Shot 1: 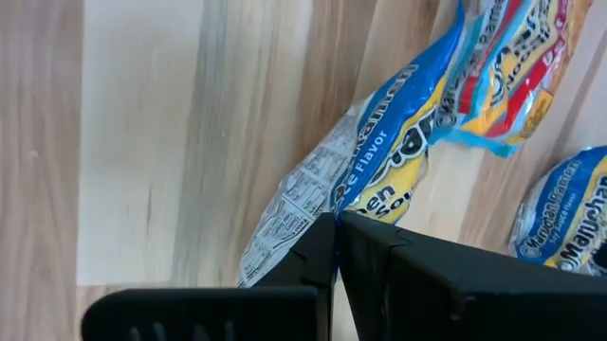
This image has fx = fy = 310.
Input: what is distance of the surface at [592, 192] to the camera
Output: about 224mm
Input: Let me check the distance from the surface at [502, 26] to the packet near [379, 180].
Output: about 113mm
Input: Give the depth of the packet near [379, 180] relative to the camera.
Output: about 123mm
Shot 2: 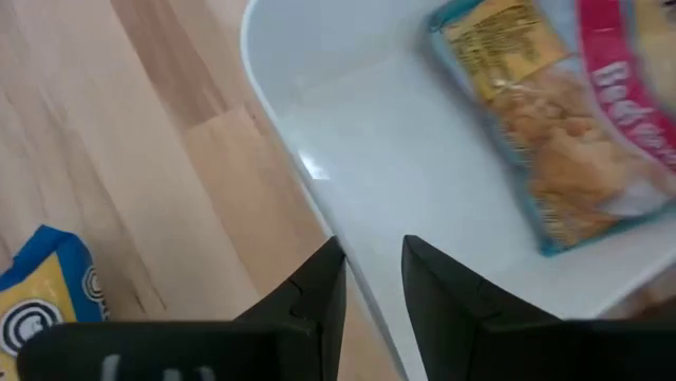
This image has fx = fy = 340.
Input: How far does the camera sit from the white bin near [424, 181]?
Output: about 186mm
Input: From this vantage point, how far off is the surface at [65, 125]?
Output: about 170mm
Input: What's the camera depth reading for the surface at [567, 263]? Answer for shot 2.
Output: about 172mm
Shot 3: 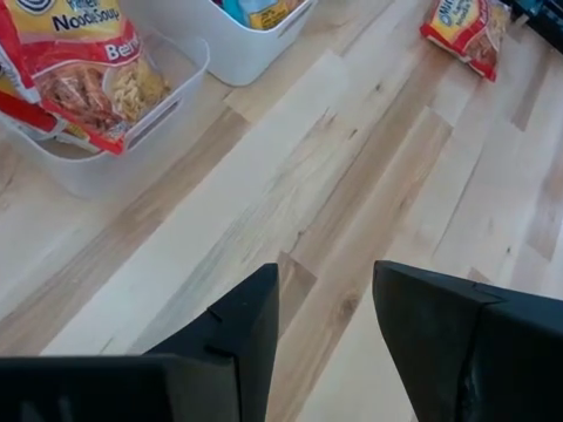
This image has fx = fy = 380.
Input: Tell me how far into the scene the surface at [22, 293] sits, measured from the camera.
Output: about 261mm
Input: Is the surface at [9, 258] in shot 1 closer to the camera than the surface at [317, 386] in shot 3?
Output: yes
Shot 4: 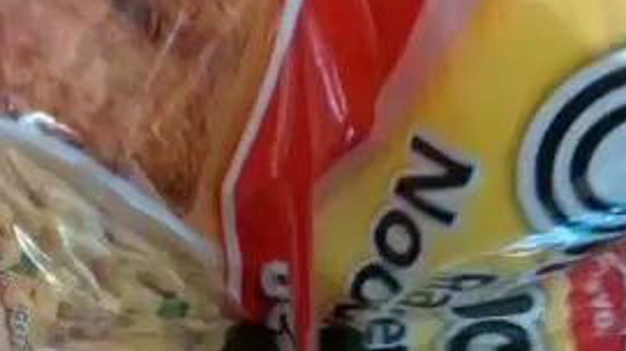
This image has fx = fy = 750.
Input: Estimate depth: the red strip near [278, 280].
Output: about 95mm
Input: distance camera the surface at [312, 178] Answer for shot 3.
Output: about 367mm
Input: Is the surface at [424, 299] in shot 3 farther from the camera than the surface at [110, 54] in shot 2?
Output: no
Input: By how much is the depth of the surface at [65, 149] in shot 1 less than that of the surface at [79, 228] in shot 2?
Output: 36mm
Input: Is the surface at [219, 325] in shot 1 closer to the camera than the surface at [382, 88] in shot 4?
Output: yes
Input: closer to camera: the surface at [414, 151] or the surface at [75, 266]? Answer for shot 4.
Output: the surface at [414, 151]
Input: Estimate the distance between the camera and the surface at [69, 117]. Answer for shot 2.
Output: about 171mm
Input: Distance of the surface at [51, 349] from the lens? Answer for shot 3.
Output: about 254mm
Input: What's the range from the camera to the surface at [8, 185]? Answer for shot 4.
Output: about 98mm
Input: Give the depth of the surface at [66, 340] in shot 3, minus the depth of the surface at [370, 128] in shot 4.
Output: 176mm
